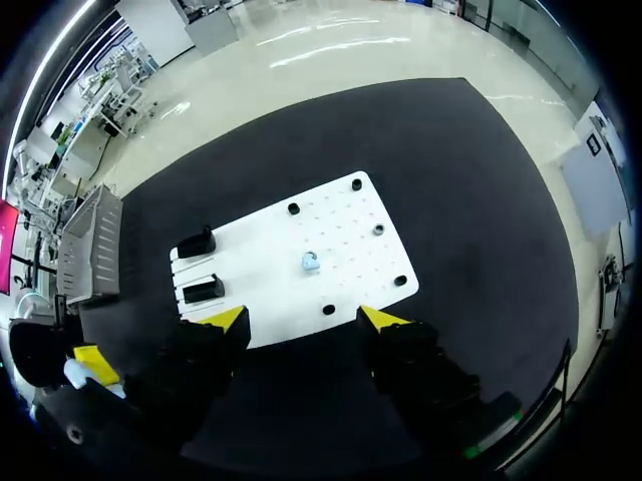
Operator: Is it the case that the surface at (352, 132) is closer to the camera than the surface at (225, 308)?
A. No
B. Yes
Robot: A
Operator: Is it the case that the surface at (246, 204) is closer to the camera than the surface at (314, 320)?
A. Yes
B. No
Robot: B
Operator: What's the distance from my viewpoint to the surface at (403, 283)?
A. 376 mm
B. 683 mm
C. 114 mm
D. 207 mm
Robot: D
Operator: distance from the surface at (225, 308) to the surface at (464, 213)?
A. 687 mm
B. 322 mm
C. 151 mm
Robot: B
Operator: So how far away from us is the surface at (480, 176) in this picture?
A. 111 mm
B. 945 mm
C. 227 mm
D. 463 mm
Robot: C
Operator: Can you measure the surface at (403, 283) to the surface at (246, 204)?
A. 56 mm
B. 426 mm
C. 216 mm
D. 110 mm
Robot: C
